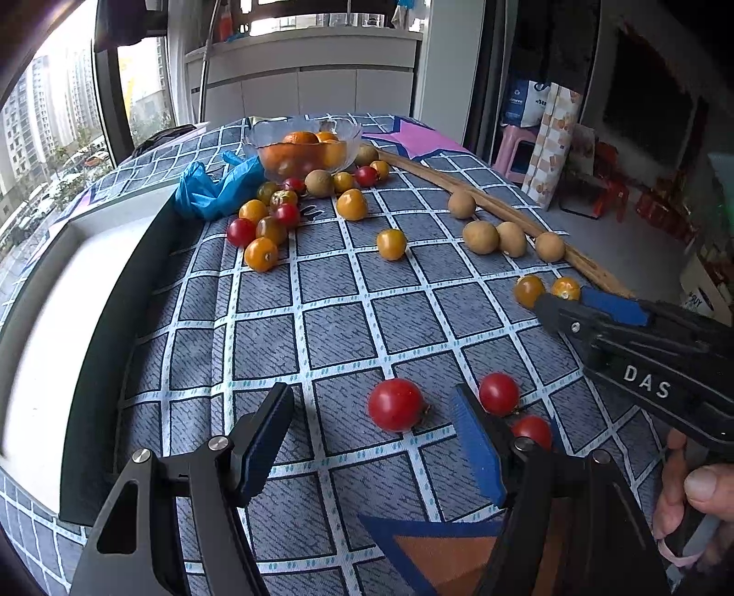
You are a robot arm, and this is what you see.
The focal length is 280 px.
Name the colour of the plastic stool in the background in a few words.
Pink

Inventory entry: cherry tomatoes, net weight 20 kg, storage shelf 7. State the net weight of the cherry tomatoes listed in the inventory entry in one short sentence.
The net weight of the cherry tomatoes is 20 kg.

How much farther from the viewer is the crumpled blue bag near (215, 186) than the red tomato near (395, 405)? Report lengths in inches. Digits only.
4.2

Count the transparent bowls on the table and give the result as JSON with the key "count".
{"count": 1}

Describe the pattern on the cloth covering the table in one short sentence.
The cloth has a grid of pale lines forming dark squares, with some large star shapes.

